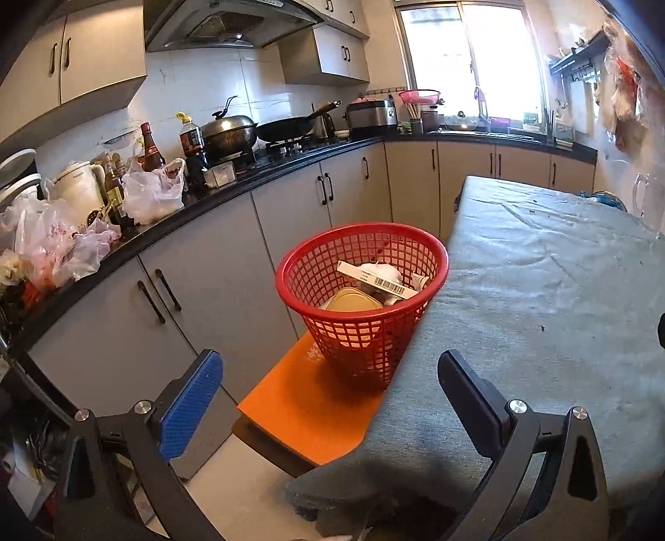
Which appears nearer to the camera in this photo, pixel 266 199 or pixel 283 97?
pixel 266 199

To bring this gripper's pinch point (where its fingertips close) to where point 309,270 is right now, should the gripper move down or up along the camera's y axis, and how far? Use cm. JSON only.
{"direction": "up", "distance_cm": 4.3}

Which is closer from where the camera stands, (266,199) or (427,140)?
(266,199)

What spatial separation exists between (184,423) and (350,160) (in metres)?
1.283

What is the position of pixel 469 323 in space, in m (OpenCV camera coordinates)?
(0.118, 0.039, 0.190)

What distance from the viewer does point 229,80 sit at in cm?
99.3

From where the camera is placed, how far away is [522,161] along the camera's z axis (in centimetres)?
105.0

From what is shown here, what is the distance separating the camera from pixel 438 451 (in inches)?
4.40

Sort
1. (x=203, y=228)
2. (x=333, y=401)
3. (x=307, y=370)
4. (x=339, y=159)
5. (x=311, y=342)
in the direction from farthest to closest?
(x=339, y=159) → (x=203, y=228) → (x=311, y=342) → (x=307, y=370) → (x=333, y=401)

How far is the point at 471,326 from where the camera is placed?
18.7 cm

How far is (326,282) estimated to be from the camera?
0.393 metres

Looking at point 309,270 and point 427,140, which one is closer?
point 309,270

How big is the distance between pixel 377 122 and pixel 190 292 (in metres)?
1.456

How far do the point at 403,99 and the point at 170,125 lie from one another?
157.6 centimetres

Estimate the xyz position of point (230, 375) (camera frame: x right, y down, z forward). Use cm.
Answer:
(-33.1, 33.0, 75.5)

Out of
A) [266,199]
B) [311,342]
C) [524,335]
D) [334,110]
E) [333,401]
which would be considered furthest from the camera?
[334,110]

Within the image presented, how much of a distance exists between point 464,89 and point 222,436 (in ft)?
8.496

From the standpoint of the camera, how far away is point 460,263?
26.0 centimetres

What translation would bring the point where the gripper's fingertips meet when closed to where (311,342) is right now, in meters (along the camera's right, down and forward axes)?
(-0.032, 0.079, 0.299)

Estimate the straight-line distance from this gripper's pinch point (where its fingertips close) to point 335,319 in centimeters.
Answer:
9.4

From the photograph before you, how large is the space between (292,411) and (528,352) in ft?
1.019

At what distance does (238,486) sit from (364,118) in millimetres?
2005

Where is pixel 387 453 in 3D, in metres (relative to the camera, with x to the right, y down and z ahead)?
(0.033, 0.102, 0.119)

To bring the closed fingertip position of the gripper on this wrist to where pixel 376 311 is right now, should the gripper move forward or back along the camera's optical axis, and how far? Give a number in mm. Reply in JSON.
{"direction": "forward", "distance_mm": 87}

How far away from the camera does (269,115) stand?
1.308 metres

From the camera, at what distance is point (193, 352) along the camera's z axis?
62.3 cm

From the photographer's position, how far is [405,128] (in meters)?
1.469
